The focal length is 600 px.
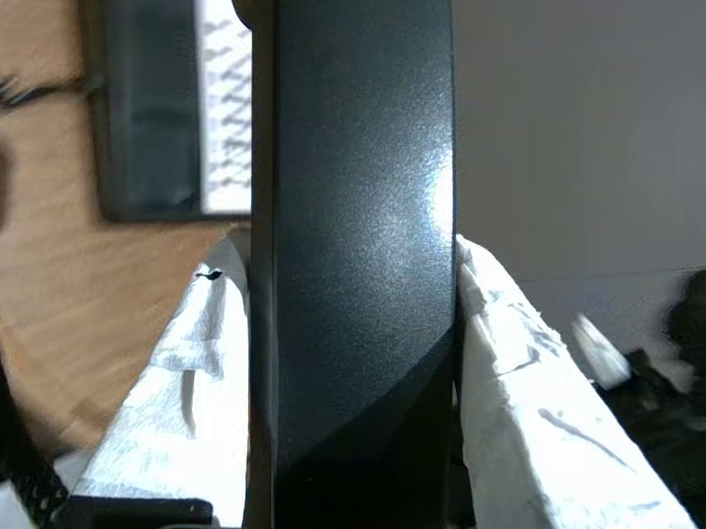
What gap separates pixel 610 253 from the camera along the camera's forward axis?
907 millimetres

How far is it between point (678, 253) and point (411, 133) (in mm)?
879

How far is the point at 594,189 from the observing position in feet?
2.971

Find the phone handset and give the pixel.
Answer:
(354, 218)

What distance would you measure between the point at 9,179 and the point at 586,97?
2.631ft

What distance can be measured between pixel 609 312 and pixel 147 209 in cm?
76.8

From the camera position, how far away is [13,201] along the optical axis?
321 mm

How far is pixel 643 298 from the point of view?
0.894 m

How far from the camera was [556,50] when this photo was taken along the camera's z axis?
901 mm

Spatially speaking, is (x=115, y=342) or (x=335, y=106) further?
(x=115, y=342)

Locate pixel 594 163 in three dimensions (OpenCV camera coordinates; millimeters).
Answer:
(349, -145, 900)

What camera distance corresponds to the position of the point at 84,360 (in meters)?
0.343

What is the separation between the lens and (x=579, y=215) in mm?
922

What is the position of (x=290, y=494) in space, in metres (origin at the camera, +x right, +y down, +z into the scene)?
(-0.010, 0.036, 0.090)

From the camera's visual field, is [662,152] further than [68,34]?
Yes

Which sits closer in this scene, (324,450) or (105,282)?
(324,450)

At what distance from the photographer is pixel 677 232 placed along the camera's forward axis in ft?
2.811
